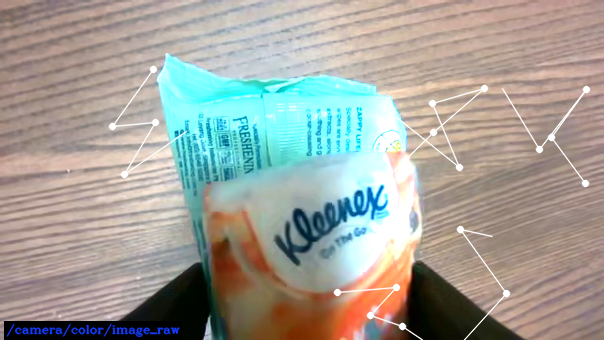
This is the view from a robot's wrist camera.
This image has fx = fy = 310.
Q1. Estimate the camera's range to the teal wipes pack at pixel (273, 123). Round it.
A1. 8 cm

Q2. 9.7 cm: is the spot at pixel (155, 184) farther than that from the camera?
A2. yes

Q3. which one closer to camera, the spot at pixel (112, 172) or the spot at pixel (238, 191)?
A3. the spot at pixel (238, 191)

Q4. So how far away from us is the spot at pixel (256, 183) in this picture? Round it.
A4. 7 cm

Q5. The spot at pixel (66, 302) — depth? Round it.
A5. 18 cm

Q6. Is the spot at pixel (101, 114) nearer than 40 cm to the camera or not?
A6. yes

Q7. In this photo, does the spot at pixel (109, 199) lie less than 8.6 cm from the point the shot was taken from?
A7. no

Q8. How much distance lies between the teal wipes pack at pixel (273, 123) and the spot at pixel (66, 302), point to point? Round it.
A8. 19 cm

